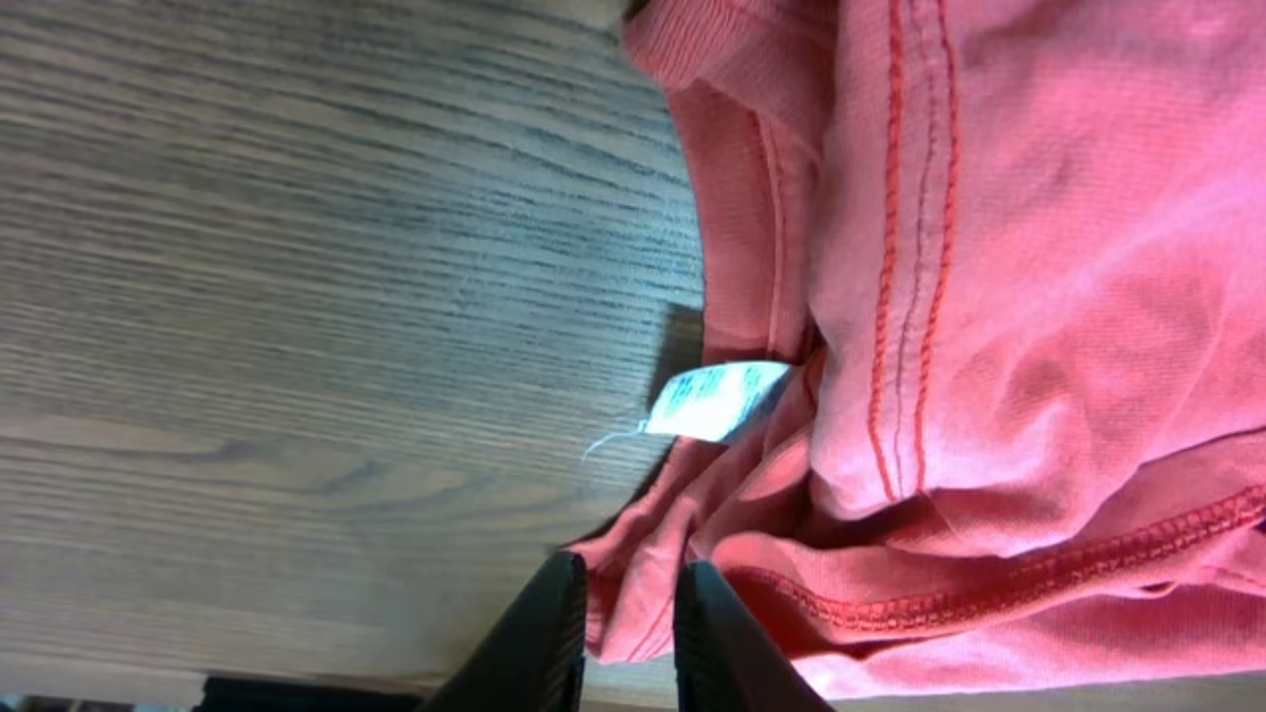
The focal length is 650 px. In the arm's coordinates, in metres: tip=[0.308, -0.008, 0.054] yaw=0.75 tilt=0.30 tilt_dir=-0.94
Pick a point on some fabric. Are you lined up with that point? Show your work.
Fabric: at (978, 165)
Going straight down, the gripper lands at: (643, 313)
Offset right in the picture ≈ 0.047 m
Offset up in the picture ≈ 0.049 m
Picture right, in the arm's axes = (cos(yaw), sin(yaw)) = (cos(0.75), sin(0.75)) = (0.732, 0.682)
Picture up, in the arm's axes = (-sin(yaw), cos(yaw)) = (-0.682, 0.732)
Move = offset right · picture right + offset up · picture up = 0.047 · (0.732, 0.682) + 0.049 · (-0.682, 0.732) = (0.001, 0.068) m
Goal = tip + move = (0.308, -0.008) + (0.001, 0.068) = (0.309, 0.060) m
Distance to move = √(0.001² + 0.068²) = 0.068 m
Lined up (within 0.02 m)? 0.068 ≥ 0.02, so no
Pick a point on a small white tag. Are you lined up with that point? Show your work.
Small white tag: at (719, 396)
Going straight down, the gripper lands at: (643, 313)
Offset right in the picture ≈ 0.018 m
Offset up in the picture ≈ -0.021 m
Picture right, in the arm's axes = (cos(yaw), sin(yaw)) = (cos(0.75), sin(0.75)) = (0.732, 0.682)
Picture up, in the arm's axes = (-sin(yaw), cos(yaw)) = (-0.682, 0.732)
Move = offset right · picture right + offset up · picture up = 0.018 · (0.732, 0.682) + (-0.021) · (-0.682, 0.732) = (0.027, -0.003) m
Goal = tip + move = (0.308, -0.008) + (0.027, -0.003) = (0.335, -0.011) m
Distance to move = √(0.027² + (-0.003)²) = 0.027 m
Lined up (within 0.02 m)? 0.027 ≥ 0.02, so no
